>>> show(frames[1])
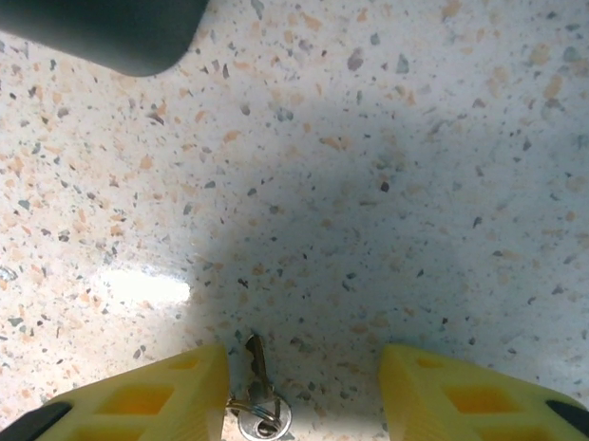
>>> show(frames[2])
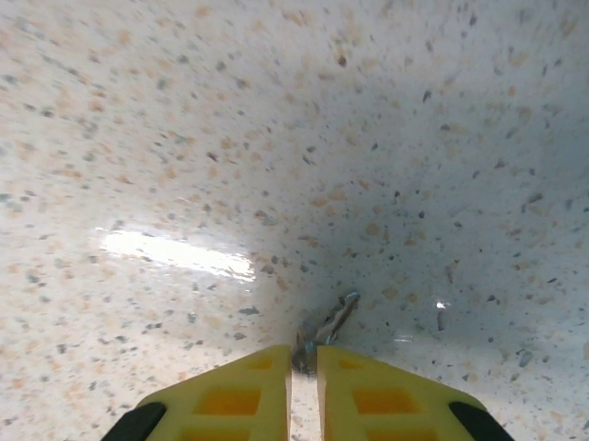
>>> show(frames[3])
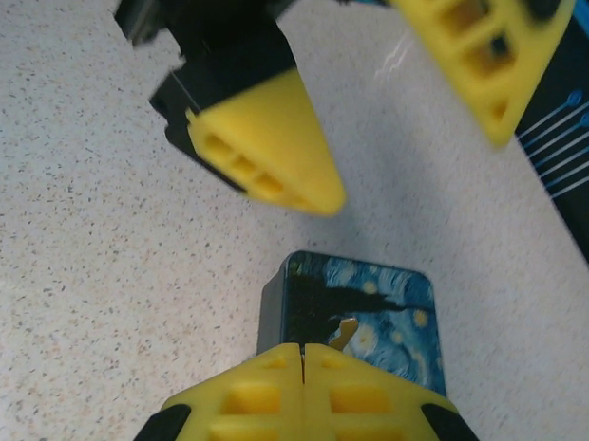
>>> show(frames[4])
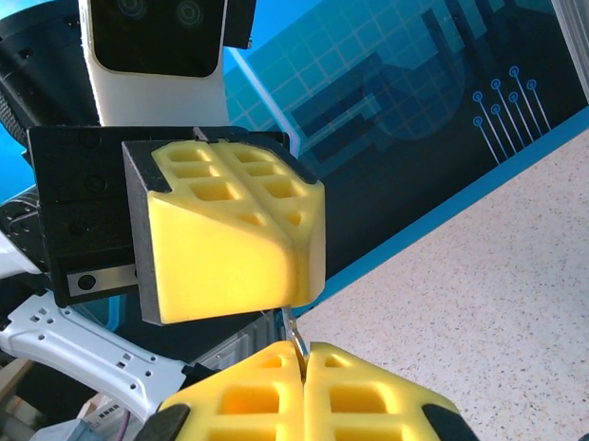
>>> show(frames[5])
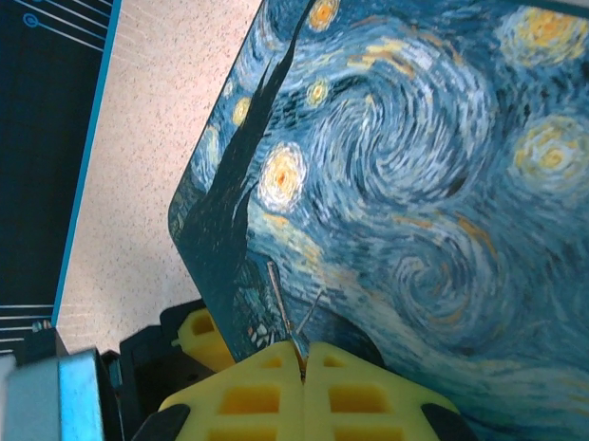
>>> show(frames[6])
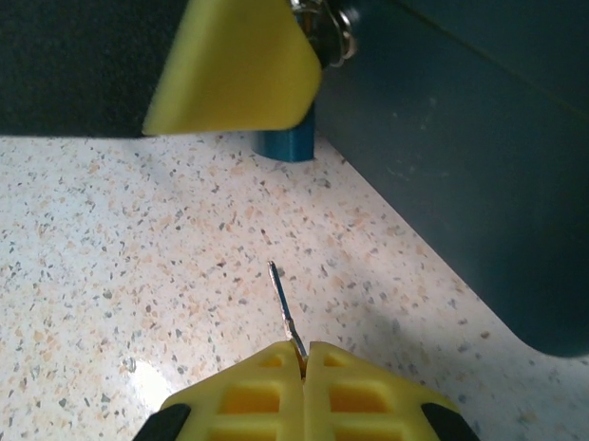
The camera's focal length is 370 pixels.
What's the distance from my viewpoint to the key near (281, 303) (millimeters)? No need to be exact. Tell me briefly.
Depth: 123 millimeters.
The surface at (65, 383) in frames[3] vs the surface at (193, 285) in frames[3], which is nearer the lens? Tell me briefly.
The surface at (65, 383) in frames[3], by the look of it.
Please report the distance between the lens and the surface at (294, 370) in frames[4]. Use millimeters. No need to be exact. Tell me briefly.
Approximately 76 millimeters.
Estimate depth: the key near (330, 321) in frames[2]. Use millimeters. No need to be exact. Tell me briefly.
It's 106 millimeters away.
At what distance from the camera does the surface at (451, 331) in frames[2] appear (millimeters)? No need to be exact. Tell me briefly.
The surface at (451, 331) in frames[2] sits about 103 millimeters away.
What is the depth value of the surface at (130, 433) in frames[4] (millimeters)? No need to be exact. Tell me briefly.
Roughly 585 millimeters from the viewpoint.
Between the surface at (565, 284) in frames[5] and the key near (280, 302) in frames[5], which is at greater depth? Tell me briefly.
The key near (280, 302) in frames[5], it's more distant.
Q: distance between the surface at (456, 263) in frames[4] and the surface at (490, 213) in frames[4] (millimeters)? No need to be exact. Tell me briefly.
Around 112 millimeters.
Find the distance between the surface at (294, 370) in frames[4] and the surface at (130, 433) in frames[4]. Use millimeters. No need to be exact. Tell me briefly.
~651 millimeters
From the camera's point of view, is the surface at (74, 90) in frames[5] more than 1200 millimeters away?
No.
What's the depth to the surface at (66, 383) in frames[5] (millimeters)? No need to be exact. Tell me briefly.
Approximately 100 millimeters.
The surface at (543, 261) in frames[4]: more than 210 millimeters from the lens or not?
Yes.
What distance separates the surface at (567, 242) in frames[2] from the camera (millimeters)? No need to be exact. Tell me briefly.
That's 93 millimeters.
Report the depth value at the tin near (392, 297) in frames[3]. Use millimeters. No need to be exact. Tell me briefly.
Looks like 286 millimeters.
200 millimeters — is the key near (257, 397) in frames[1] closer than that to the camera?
Yes.
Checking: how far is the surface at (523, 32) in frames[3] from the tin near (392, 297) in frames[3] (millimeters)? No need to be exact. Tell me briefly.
Estimated: 236 millimeters.
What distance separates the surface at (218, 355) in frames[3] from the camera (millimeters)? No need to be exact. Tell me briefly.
Somewhere near 296 millimeters.
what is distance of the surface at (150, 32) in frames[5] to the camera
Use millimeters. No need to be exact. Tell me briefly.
That's 443 millimeters.
